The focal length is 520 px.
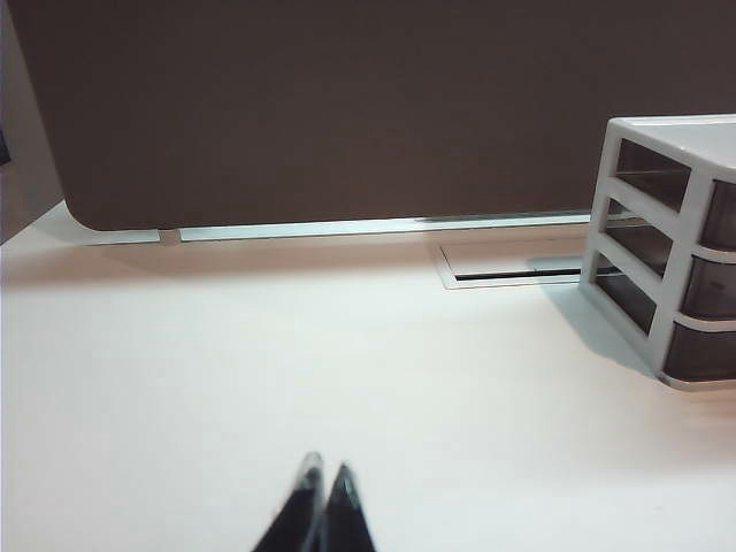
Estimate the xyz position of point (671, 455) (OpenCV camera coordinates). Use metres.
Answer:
(0.176, 0.107, 0.314)

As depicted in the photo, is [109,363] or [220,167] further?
[220,167]

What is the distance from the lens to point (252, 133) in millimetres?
551

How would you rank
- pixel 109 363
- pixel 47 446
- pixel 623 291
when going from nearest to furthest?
pixel 47 446, pixel 109 363, pixel 623 291

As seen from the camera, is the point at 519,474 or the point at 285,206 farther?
the point at 285,206

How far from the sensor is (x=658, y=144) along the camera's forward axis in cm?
36.9

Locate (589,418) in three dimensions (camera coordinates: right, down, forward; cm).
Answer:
(13.9, 9.3, 34.5)

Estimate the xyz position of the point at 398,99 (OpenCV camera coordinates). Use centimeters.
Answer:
(2.1, -18.5, 54.3)

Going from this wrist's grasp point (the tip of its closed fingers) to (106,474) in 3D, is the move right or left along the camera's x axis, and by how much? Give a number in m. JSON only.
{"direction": "left", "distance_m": 0.150}

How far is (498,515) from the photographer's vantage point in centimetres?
27.9

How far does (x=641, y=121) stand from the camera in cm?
43.3

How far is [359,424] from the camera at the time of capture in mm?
341

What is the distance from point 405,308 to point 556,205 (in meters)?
0.26

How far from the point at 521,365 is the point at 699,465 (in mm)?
128

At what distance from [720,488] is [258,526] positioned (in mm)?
255

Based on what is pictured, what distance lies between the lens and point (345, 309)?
0.48 m

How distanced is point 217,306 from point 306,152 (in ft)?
0.64

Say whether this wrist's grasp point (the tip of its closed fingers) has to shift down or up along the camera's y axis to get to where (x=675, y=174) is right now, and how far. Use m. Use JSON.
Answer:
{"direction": "up", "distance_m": 0.110}

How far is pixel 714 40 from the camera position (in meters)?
0.53

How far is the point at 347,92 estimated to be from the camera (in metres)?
0.54

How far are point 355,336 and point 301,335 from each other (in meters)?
0.05

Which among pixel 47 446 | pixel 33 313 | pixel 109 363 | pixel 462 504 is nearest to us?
pixel 462 504

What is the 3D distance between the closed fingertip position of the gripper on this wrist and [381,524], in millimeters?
203

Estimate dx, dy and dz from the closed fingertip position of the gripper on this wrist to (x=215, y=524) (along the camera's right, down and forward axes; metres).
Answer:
(-0.076, 0.093, 0.182)

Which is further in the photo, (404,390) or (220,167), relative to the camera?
(220,167)

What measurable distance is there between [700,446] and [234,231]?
1.687 feet

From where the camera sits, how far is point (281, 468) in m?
0.31
